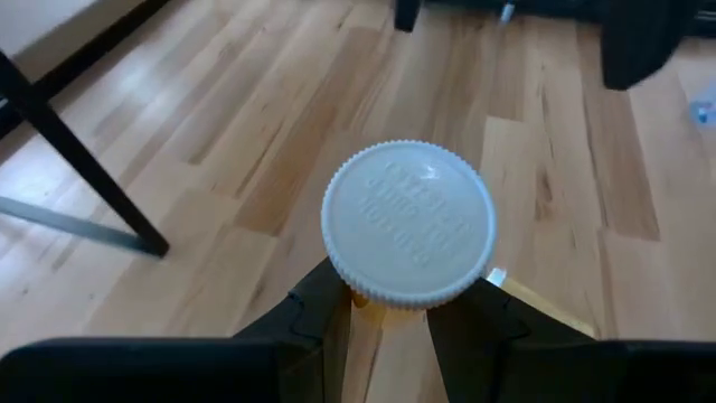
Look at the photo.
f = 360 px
Depth estimate for the white cap, please. I need it in inches.

Approximately 2.6 inches.

Teleop here, how wide is the white cap so I can set the jaws (inches)?

Approximately 1.2 inches.

